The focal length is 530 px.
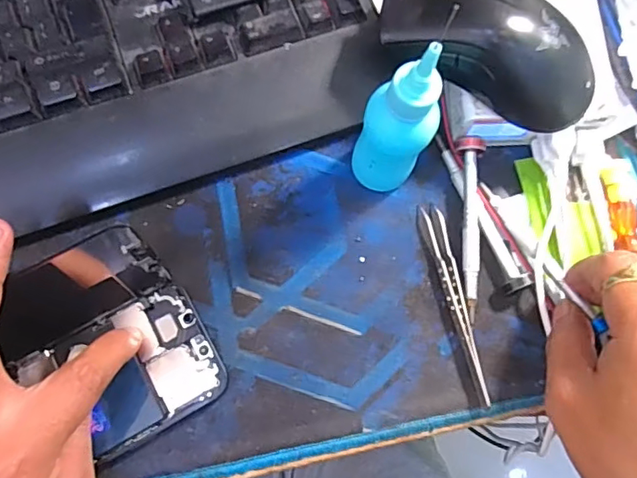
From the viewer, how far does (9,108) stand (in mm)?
287

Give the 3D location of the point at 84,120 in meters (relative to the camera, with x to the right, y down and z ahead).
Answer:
(-0.132, -0.067, 0.298)

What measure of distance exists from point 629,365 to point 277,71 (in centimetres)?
23.0

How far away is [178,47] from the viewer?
30.2cm

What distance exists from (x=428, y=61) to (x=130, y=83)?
0.177 metres

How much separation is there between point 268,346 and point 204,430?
5.4 cm

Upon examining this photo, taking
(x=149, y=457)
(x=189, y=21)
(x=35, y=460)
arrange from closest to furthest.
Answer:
(x=35, y=460) < (x=149, y=457) < (x=189, y=21)

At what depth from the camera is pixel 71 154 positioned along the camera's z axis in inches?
11.78

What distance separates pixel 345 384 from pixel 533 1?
0.752 ft

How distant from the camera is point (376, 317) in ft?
0.980

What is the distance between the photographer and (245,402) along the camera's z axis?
0.933 feet

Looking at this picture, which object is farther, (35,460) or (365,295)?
(365,295)

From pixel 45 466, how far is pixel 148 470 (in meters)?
0.064

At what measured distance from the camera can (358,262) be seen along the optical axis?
306mm

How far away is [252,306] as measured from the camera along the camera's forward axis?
29.6cm

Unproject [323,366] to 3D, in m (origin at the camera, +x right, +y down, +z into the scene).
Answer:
(0.002, 0.070, 0.291)

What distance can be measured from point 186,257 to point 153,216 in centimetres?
3.2

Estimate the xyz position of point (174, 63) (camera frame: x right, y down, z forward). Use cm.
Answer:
(-8.2, -10.0, 30.1)

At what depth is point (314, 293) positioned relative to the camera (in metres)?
0.300

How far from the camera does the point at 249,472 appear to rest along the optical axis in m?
0.281

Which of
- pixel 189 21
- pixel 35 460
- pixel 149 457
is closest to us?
pixel 35 460

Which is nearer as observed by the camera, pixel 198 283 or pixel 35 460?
pixel 35 460

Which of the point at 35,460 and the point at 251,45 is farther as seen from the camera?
the point at 251,45
